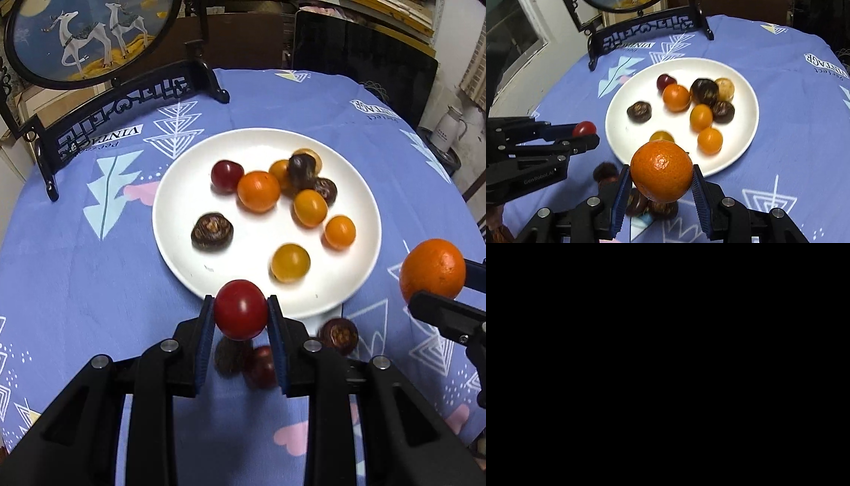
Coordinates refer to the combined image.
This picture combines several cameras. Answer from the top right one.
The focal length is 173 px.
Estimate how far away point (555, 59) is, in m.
1.128
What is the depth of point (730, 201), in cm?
7.4
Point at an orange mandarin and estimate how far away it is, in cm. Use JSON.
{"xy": [662, 171], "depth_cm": 9.7}
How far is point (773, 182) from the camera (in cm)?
19.5
